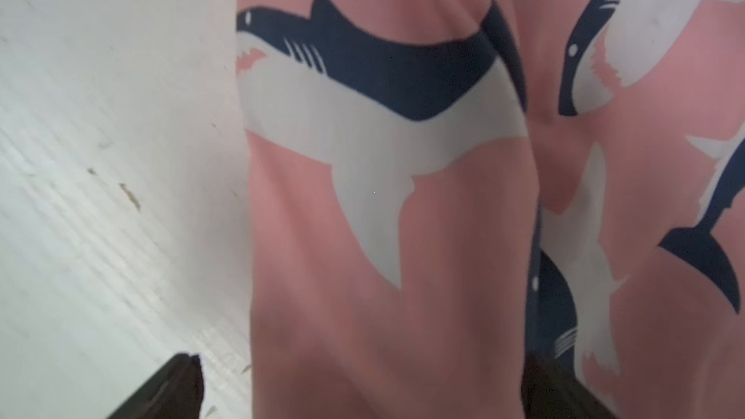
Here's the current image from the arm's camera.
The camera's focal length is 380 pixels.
What would it take, sideways and vertically, for the arm to point at the cloth located at (590, 100)?
=> right 9.7 cm and up 3.7 cm
how far is the cloth located at (590, 100) in front of gripper along the direction its pointing
=> approximately 9.0 cm
